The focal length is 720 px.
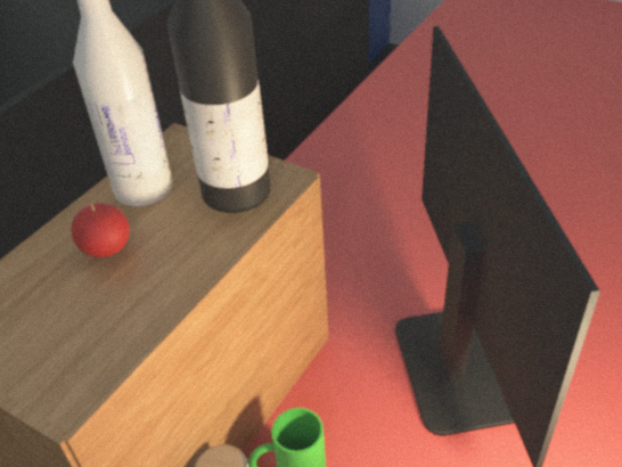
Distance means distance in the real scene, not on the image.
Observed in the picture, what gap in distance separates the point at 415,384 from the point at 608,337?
327 mm

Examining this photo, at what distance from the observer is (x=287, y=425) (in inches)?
37.62

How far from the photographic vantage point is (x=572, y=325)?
67.1cm

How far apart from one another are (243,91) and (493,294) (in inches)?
15.39

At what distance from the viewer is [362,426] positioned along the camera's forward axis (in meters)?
1.041

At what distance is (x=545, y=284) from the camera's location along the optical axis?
0.723 metres

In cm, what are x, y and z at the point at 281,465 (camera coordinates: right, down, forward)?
(-3.7, 29.8, 93.0)

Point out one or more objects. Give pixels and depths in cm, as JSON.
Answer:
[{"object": "monitor", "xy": [492, 278], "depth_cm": 88.6}, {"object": "bottle", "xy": [119, 97], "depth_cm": 80.9}, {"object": "mug", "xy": [295, 466], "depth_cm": 91.5}]

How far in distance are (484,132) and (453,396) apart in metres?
0.419

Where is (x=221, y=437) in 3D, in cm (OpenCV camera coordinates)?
(-11.6, 26.7, 94.6)

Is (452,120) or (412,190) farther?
(412,190)

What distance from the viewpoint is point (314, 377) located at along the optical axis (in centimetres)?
110.9

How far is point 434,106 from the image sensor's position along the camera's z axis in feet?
3.408

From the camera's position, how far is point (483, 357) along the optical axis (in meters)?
1.107

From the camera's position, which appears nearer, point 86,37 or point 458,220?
point 86,37

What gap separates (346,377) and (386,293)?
186 mm

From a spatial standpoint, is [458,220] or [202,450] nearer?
[202,450]

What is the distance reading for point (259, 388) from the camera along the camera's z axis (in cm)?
99.6
